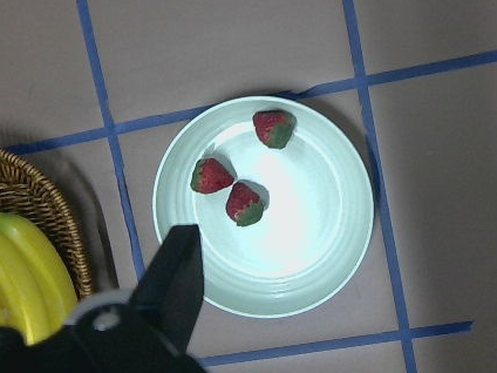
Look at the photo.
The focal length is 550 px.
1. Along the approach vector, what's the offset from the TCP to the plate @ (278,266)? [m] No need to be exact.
0.31 meters
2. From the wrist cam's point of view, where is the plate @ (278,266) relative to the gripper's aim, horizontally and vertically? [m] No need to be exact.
0.06 meters left and 0.18 meters down
